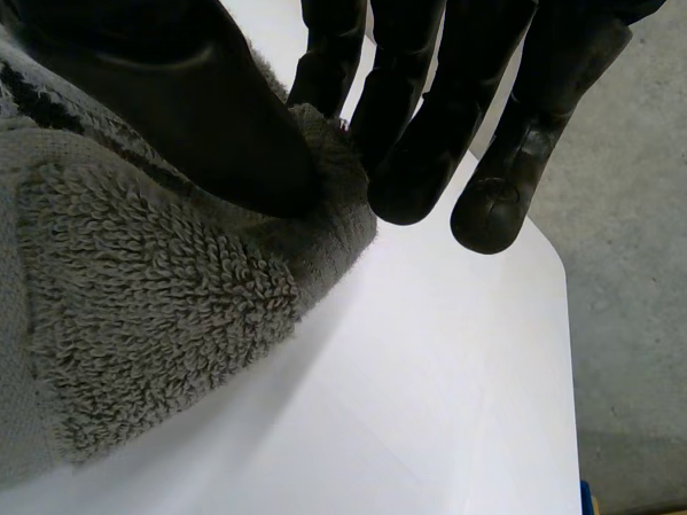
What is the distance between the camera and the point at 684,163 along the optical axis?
59.7cm

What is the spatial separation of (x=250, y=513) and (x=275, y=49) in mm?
412

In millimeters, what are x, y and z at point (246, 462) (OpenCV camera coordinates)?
(-42, 89, 196)

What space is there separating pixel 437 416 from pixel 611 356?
0.617m

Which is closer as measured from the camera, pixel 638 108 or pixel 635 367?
pixel 638 108

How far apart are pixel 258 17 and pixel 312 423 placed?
0.410m

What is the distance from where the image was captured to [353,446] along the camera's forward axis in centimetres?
23.7

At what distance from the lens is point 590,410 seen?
0.830 meters

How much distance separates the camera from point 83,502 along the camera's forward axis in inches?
5.97

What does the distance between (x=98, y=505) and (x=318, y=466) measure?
0.320ft

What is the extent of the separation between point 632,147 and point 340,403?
585 millimetres

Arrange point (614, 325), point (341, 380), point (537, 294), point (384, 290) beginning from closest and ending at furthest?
1. point (341, 380)
2. point (384, 290)
3. point (537, 294)
4. point (614, 325)

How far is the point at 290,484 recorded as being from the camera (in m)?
0.203

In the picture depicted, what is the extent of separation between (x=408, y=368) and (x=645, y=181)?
52.9 cm

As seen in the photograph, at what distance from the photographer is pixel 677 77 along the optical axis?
21.96 inches

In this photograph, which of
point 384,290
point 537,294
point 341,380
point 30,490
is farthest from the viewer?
point 537,294

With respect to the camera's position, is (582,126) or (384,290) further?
(582,126)

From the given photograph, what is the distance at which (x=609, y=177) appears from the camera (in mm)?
638

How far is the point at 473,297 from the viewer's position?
1.369ft

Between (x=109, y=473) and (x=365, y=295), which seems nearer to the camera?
(x=109, y=473)

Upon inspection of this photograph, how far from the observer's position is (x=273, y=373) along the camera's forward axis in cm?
22.8

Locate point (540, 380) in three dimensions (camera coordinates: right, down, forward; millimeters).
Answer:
(188, 117, 429)

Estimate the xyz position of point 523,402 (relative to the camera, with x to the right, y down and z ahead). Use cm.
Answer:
(15.3, 12.3, 38.3)
